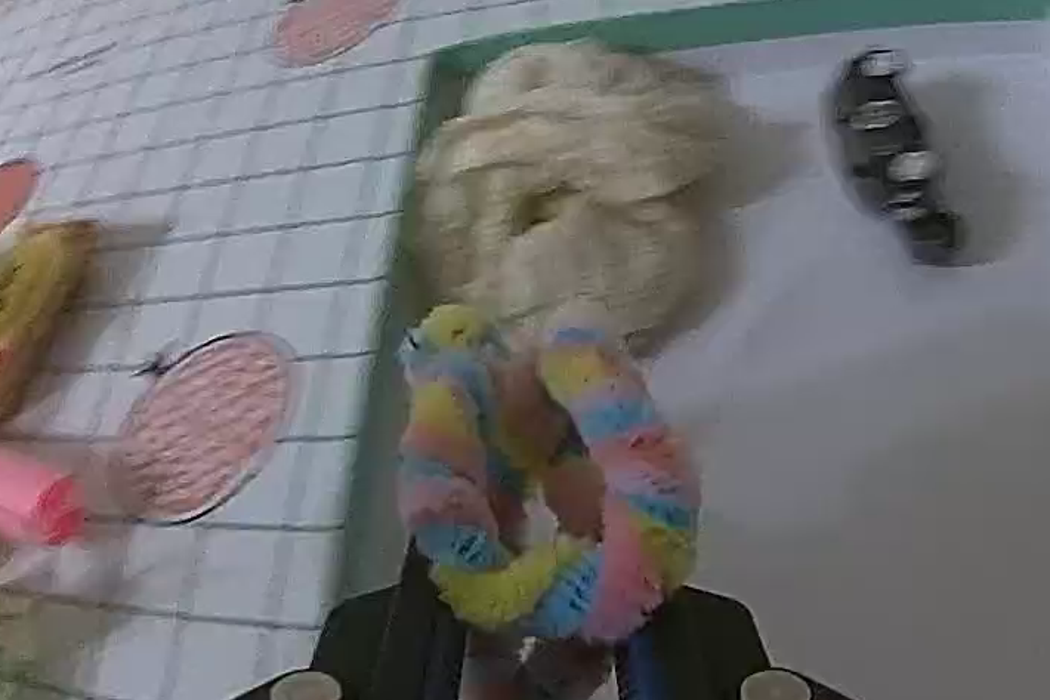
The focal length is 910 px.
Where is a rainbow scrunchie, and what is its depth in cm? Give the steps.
Pixel: (465, 471)
Endpoints: (411, 534), (655, 410)
Size in pixels = √((655 − 411)² + (534 − 410)²) = 274 px
Physical size ≈ 2.9 cm
Distance from the camera = focal length × physical size / size in pixels = 910 × 2.9 / 274 = 9.6 cm
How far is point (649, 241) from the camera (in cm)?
25.7
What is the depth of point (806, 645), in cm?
18.9
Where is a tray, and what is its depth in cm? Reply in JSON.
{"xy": [1015, 492], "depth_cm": 19.5}
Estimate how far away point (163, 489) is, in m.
0.268
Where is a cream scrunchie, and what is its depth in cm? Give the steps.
Pixel: (571, 151)
Endpoints: (421, 157), (699, 215)
Size in pixels = √((699 − 421)² + (215 − 157)²) = 284 px
Physical size ≈ 8.7 cm
Distance from the camera = focal length × physical size / size in pixels = 910 × 8.7 / 284 = 27.9 cm
